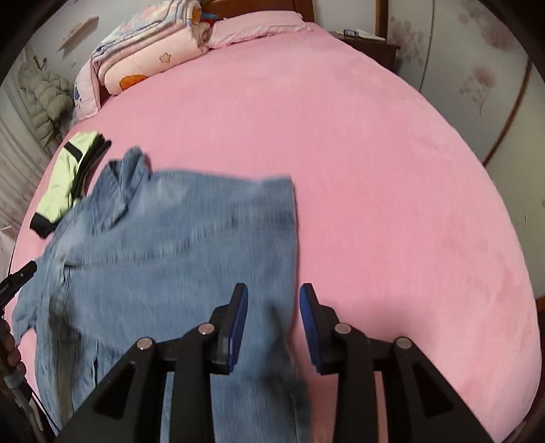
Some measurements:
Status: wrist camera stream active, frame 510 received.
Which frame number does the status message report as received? Frame 510
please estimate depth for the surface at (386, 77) About 39.5 centimetres.
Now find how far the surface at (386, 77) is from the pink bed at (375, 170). About 42.8 centimetres.
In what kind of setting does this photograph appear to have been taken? It appears to have been taken in a bedroom.
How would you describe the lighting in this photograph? Bright and fairly even
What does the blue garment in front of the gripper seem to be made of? It seems to be made of a woven fabric resembling denim.
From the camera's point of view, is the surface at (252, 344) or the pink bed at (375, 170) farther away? The pink bed at (375, 170).
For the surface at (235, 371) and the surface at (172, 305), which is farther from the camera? The surface at (172, 305).
